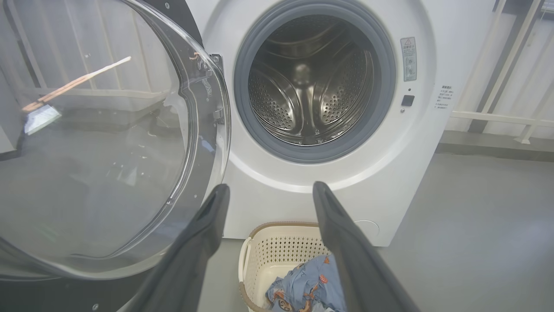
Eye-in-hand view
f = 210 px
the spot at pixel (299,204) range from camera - 22 in
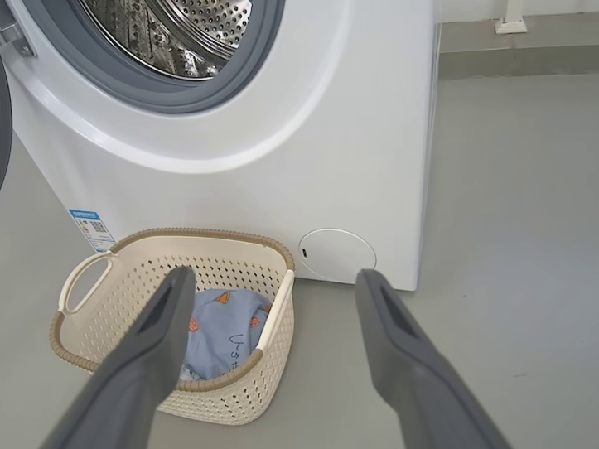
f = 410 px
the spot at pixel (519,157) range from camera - 30 in
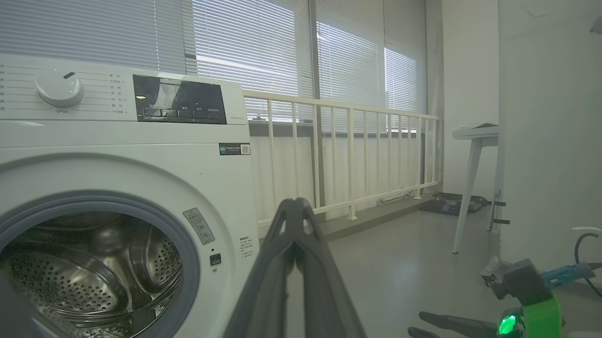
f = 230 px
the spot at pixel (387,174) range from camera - 73 in
